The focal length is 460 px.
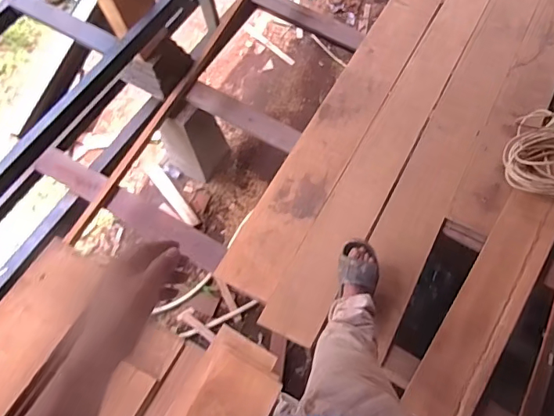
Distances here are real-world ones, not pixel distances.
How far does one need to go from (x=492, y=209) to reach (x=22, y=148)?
1376 millimetres

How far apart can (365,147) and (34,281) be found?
1031 mm

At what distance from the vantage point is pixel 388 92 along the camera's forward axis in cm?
164.1

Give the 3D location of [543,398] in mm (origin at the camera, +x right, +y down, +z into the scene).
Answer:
(793, 565, 1315)

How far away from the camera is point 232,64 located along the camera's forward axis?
8.642ft

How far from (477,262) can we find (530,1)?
1150 mm

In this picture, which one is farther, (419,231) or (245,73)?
(245,73)

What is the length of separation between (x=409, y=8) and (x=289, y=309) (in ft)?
4.169

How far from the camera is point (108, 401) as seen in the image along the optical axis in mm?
1300

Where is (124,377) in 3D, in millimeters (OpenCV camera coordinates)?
(-383, 431, 1325)

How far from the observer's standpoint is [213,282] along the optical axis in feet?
7.150

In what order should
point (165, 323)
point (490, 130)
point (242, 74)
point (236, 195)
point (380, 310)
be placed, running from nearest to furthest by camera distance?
point (380, 310) < point (490, 130) < point (165, 323) < point (236, 195) < point (242, 74)

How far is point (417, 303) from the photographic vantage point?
208.3 centimetres

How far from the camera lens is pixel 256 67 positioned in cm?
264.9

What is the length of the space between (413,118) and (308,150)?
40.5cm

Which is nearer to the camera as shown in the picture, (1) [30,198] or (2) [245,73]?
(1) [30,198]

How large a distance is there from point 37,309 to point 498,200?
1.370 m

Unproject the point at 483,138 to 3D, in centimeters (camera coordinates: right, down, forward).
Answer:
(74.5, -24.7, 153.3)

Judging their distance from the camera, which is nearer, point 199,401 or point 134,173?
point 199,401

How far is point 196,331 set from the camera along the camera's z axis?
6.912ft

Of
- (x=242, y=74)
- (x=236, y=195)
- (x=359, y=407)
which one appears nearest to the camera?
(x=359, y=407)

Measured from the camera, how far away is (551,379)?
1.317m

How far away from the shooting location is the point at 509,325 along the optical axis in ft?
4.354
